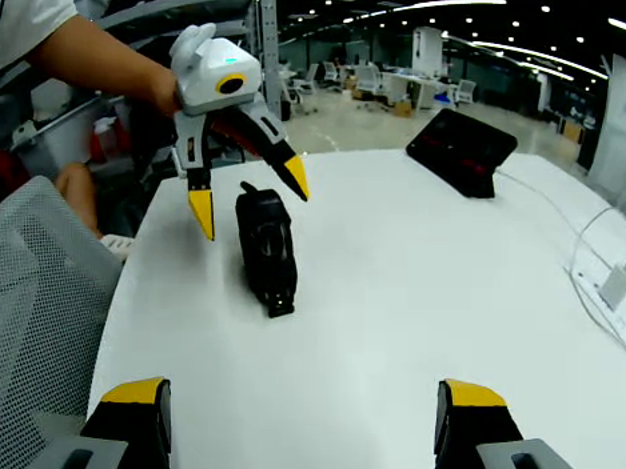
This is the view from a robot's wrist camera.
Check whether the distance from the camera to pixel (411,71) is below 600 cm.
Yes.

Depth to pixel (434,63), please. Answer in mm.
About 4350 mm.

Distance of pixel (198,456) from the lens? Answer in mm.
About 136 mm.

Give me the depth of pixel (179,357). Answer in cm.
About 20.2 cm.

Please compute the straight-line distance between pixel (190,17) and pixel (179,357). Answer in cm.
About 137.5 cm.

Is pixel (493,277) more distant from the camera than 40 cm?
No.

